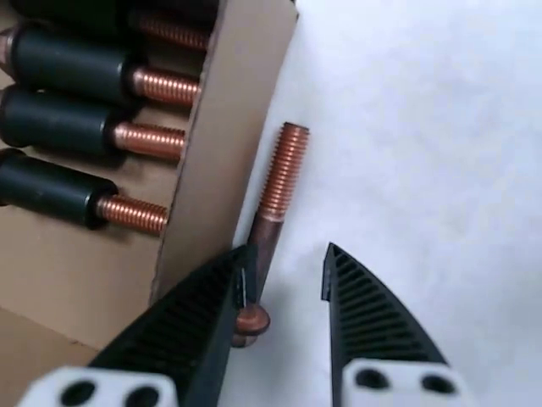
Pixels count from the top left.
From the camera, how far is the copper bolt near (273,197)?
5.0 inches
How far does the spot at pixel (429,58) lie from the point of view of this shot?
4.4 inches
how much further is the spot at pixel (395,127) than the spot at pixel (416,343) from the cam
1.2 inches
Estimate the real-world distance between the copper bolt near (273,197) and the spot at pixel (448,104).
2.4 inches
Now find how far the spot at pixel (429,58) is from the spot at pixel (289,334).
4.2 inches
